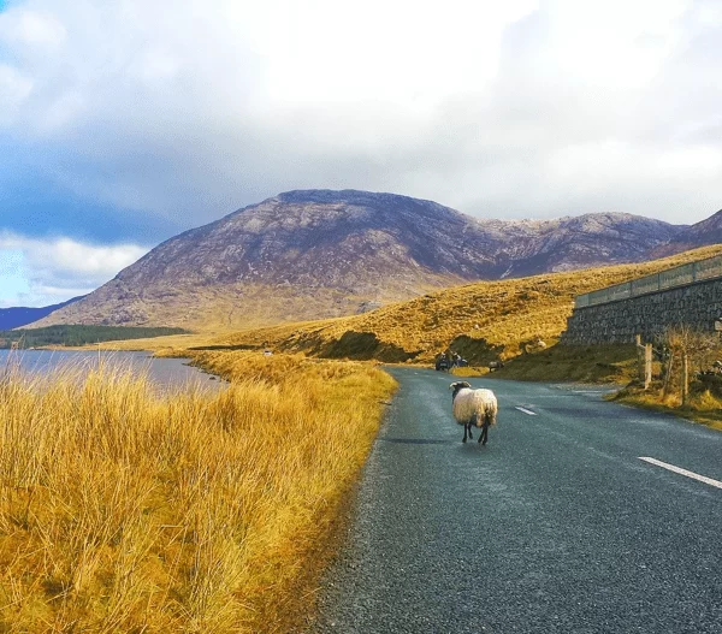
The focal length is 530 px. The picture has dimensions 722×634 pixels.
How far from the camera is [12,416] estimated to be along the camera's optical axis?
509 cm

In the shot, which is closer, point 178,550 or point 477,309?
point 178,550

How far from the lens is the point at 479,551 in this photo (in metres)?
4.61

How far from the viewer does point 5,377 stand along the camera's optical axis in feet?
20.4

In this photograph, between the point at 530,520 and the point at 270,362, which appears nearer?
the point at 530,520

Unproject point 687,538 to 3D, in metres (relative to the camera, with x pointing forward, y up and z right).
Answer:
(4.79, -1.99, 2.94)

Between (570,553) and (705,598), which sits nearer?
(705,598)

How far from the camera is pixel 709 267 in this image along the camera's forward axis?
26875mm

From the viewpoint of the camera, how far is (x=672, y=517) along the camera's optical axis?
538 centimetres

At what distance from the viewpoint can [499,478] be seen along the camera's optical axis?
24.1ft

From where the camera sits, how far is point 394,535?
5.10m

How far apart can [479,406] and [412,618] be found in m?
6.81

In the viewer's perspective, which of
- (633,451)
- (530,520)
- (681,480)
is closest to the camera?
(530,520)

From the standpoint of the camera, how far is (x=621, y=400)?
59.4 ft

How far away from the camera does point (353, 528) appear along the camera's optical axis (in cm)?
536

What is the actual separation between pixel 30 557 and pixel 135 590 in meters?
0.82

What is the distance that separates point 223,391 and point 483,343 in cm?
4348

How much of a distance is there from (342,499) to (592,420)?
29.4 ft

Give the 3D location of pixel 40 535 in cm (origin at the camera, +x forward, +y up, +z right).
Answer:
(361, -149, -218)

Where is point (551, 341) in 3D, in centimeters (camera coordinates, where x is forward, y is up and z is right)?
(4488, -203, 1610)

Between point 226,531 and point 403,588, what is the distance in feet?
4.93

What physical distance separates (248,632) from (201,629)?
0.33 meters

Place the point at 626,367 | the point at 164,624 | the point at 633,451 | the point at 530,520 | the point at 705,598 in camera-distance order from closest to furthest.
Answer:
the point at 164,624, the point at 705,598, the point at 530,520, the point at 633,451, the point at 626,367
